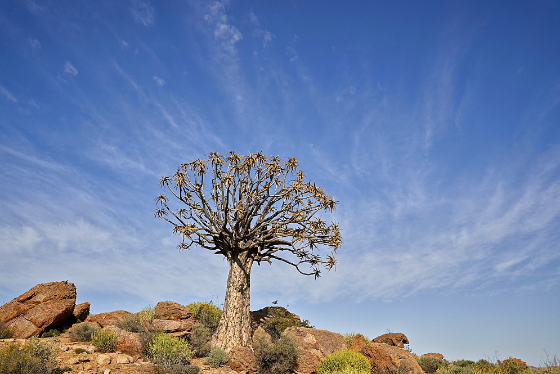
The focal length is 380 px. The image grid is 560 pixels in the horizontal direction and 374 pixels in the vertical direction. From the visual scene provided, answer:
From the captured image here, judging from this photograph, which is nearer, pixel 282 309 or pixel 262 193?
pixel 262 193

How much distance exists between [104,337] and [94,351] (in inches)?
20.5

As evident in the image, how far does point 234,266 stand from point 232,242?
103cm

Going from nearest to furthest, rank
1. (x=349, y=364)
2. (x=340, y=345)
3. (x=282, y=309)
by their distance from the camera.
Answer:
(x=349, y=364) < (x=340, y=345) < (x=282, y=309)

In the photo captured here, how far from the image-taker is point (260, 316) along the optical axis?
61.6 ft

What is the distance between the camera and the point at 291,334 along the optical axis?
15.5 m

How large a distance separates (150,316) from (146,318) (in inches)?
16.8

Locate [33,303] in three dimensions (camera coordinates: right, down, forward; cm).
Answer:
(-1069, 509, 1626)

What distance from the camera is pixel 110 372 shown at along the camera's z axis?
10.8m

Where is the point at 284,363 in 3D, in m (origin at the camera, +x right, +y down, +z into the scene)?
(0.16, 6.49, 13.77)

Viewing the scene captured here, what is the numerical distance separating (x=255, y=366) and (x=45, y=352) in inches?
268

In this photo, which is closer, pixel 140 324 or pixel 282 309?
pixel 140 324

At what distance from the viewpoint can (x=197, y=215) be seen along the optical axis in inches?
626

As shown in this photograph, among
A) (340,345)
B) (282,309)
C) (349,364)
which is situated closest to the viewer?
(349,364)

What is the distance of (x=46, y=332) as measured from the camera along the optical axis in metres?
15.3

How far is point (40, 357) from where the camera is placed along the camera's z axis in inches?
414

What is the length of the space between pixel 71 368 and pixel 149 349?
260 cm

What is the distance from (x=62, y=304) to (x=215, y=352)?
766 cm

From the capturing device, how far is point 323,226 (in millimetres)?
16324

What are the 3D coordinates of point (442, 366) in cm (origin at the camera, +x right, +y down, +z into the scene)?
(707, 782, 1629)

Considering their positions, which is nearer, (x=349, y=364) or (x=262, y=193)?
(x=349, y=364)

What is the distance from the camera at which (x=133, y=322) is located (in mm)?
15245

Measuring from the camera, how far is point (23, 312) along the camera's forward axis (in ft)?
51.8
